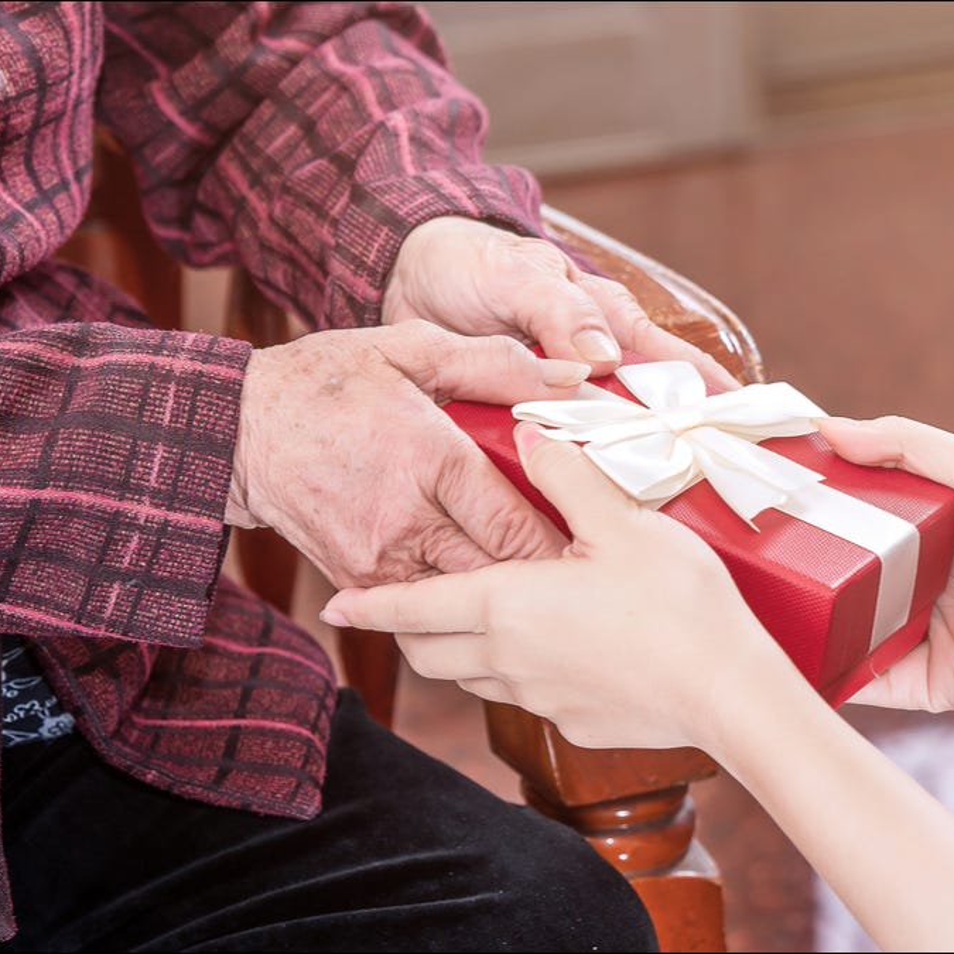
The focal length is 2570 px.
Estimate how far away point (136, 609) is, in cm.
92.0
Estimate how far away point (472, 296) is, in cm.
102.8
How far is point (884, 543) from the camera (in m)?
0.878
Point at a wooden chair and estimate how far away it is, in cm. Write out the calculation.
Position in the image: (529, 744)
Edges: (102, 140), (720, 947)
Size in the image = √((720 - 102)² + (947 - 140)²) = 1016 px
Actual size ≈ 42.5 cm
Depth = focal length × actual size / size in the image = 2570 × 42.5 / 1016 = 107.5 cm
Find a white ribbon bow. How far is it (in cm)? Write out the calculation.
Position in the image: (729, 461)
Edges: (523, 403), (916, 556)
Size in the image = √((916 - 523)² + (556 - 403)²) = 422 px
Actual size ≈ 14.8 cm
Depth = focal length × actual size / size in the image = 2570 × 14.8 / 422 = 90.1 cm
